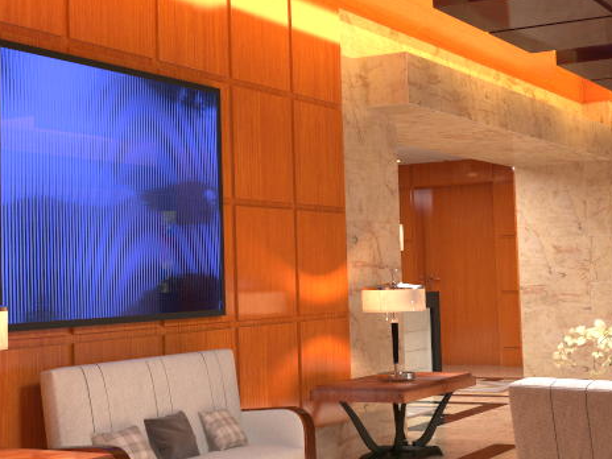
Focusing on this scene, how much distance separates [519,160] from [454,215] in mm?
3258

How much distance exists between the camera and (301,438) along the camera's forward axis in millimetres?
6880

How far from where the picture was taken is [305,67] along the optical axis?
8.60 meters

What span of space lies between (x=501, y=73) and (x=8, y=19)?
7421 mm

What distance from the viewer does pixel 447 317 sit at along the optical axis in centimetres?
1762

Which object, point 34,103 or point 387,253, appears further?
point 387,253

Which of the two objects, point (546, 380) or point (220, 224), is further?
point (220, 224)

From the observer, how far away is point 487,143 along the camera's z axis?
489 inches

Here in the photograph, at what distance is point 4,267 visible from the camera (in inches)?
227

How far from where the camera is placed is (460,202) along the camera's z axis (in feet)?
57.6

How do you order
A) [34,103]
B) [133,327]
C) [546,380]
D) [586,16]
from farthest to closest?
[586,16] > [133,327] > [34,103] > [546,380]

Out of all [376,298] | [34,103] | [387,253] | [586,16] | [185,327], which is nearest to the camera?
[34,103]

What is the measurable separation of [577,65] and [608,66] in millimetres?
353

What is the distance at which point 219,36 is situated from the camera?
762 cm

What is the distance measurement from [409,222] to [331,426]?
9035 mm

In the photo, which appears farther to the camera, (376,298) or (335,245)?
(335,245)

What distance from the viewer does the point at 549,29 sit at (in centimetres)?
931

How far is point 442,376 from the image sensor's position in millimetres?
8556

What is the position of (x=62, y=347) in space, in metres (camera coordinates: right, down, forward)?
(-1.28, 0.62, 6.19)

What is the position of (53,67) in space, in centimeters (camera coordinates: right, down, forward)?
(-133, -85, 614)

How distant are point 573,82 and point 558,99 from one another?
0.65 m

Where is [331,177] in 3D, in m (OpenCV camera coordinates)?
(0.20, -0.40, 8.87)

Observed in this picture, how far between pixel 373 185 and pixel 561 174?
613cm
